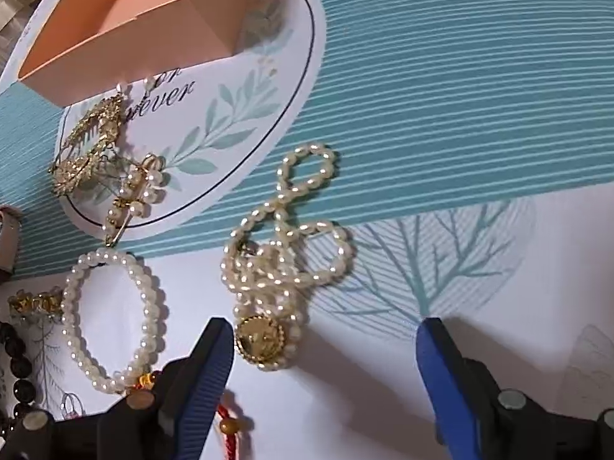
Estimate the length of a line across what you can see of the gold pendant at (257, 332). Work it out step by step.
Real size ≈ 1.9 cm
Endpoints: (252, 315), (268, 363)
Apparent size = √((268 − 252)² + (363 − 315)²) = 51 px
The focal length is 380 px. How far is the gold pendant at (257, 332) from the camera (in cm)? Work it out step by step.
Depth = focal length × real size ÷ apparent size = 380 × 1.9 ÷ 51 = 14.2 cm
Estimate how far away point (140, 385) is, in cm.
15.0
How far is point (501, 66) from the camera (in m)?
0.148
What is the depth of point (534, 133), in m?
0.136
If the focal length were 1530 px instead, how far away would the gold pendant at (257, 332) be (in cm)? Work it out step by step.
Depth = focal length × real size ÷ apparent size = 1530 × 1.9 ÷ 51 = 57.0 cm
